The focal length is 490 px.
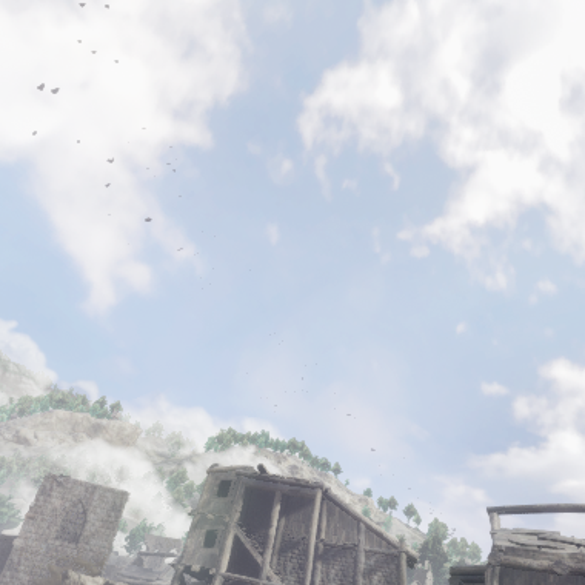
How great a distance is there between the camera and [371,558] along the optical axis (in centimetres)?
2633

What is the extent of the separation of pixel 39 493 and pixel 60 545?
407 centimetres

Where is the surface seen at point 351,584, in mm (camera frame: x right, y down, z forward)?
(3355, 16379, 25595)

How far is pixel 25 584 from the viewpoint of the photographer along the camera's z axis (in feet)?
105

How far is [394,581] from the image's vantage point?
25389 millimetres

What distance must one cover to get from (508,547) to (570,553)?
233 cm

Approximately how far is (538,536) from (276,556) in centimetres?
1437

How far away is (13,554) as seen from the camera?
3279 centimetres

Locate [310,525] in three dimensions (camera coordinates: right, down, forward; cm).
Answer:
(105, 1308, 2596)

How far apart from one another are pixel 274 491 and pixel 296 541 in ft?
10.9

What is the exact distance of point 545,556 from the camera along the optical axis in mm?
18395

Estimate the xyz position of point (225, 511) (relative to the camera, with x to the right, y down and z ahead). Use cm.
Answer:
(-376, 1279, 2732)

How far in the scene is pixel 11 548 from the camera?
33985mm

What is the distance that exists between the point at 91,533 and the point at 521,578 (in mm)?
29348

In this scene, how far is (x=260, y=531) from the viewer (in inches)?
1107

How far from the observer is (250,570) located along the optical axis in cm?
2684

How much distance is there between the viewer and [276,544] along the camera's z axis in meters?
27.4
